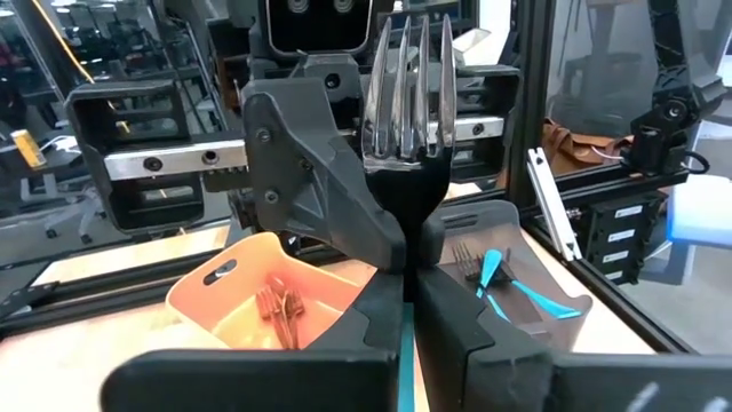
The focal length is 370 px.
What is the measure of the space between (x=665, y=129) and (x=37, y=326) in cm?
90.0

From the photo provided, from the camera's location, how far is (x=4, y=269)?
2248 millimetres

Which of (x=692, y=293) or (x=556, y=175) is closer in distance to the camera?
(x=556, y=175)

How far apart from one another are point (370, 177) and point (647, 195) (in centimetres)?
63.6

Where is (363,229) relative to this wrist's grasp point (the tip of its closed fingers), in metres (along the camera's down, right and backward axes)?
(-0.013, -0.012, 0.004)

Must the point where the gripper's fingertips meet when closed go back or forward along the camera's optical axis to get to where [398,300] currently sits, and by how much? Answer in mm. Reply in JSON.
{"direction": "back", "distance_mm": 33}

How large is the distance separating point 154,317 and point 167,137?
1.348 ft

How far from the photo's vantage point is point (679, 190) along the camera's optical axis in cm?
73.8

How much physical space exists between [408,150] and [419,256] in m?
0.03

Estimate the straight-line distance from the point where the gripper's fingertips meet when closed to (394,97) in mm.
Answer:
50

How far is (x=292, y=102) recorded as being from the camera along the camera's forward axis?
13.0 centimetres

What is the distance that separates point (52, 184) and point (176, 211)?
2906 millimetres

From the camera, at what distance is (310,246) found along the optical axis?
0.53m

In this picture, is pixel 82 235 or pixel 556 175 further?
pixel 82 235

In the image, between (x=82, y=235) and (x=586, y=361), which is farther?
(x=82, y=235)

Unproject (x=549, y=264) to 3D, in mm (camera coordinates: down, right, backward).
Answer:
(69, 225, -461)

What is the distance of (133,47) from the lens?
2850 millimetres

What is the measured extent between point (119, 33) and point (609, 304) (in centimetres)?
353.5

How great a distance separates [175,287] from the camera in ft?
1.26

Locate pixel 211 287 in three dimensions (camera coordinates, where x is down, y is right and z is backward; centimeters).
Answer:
(8.9, -18.0, -41.9)

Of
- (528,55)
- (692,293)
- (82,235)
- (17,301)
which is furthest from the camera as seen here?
(82,235)

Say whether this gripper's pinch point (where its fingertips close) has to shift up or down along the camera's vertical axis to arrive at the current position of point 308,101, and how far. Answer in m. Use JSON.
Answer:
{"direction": "up", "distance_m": 0.058}

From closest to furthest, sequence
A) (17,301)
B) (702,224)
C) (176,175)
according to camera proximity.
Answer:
(176,175) < (17,301) < (702,224)

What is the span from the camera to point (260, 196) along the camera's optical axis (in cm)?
14.4

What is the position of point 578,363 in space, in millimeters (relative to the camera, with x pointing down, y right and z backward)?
(14, 19, -34)

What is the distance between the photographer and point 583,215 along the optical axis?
1.864 ft

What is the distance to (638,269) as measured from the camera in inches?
24.86
